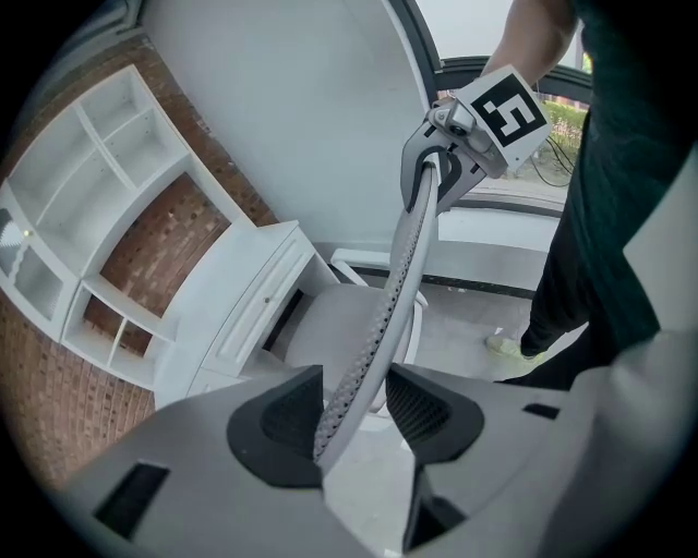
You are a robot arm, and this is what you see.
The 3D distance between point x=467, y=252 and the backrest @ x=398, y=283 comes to 822 mm.
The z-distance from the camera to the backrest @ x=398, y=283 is 112 mm.
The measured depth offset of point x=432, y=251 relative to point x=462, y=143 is 690 mm.
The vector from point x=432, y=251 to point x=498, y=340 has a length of 619 mm.
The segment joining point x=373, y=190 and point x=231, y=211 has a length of 740 mm.
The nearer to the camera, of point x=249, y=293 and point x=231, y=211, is point x=249, y=293.
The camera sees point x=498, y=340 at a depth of 678 mm.
